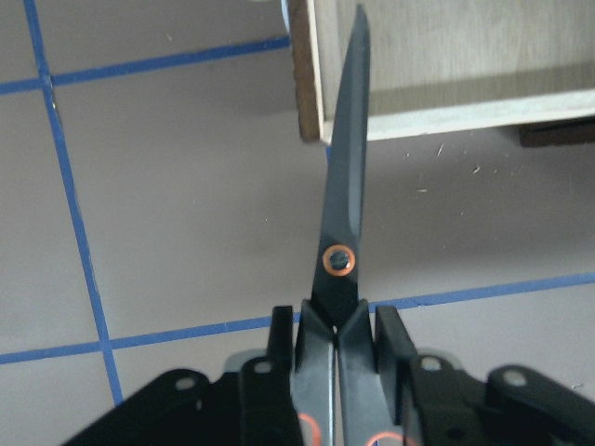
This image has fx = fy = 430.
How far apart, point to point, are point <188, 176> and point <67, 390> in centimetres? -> 23.7 cm
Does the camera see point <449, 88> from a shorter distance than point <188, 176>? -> yep
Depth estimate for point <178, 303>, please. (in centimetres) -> 39.6 cm
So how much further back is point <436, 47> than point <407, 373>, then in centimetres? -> 21.5 cm
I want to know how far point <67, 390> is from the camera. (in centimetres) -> 40.8 cm
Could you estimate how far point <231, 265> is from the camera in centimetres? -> 39.1 cm
